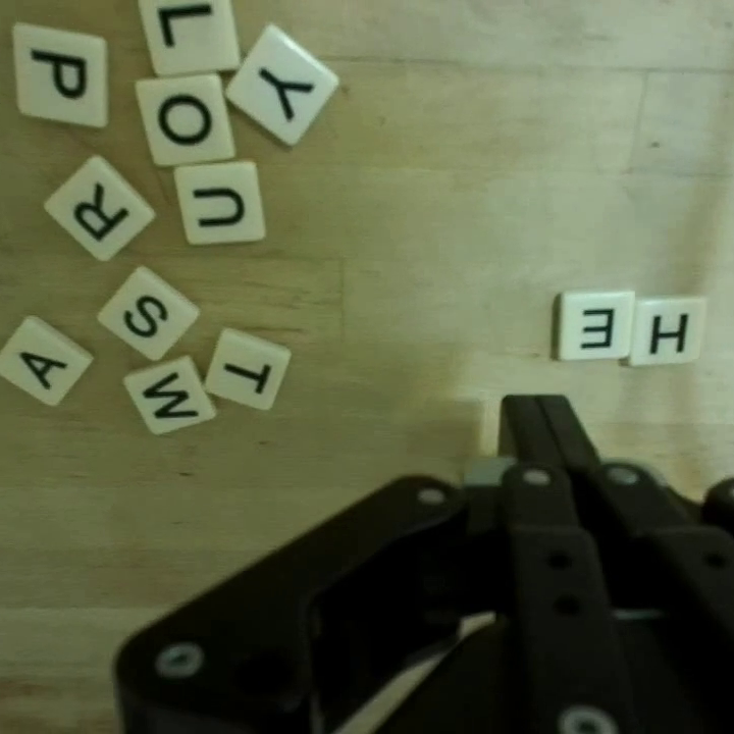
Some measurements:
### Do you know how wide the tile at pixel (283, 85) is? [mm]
19 mm

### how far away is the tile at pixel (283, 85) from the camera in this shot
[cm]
16.4 cm

